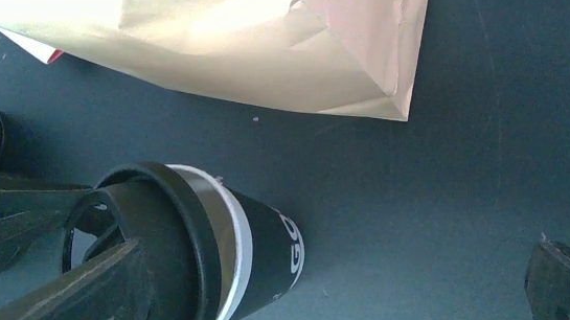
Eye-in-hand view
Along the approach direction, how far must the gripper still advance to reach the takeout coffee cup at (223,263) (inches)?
Close to 2.2 inches.
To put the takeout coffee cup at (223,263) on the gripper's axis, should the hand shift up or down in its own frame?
The gripper should go down.
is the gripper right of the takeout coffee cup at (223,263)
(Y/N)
Y.
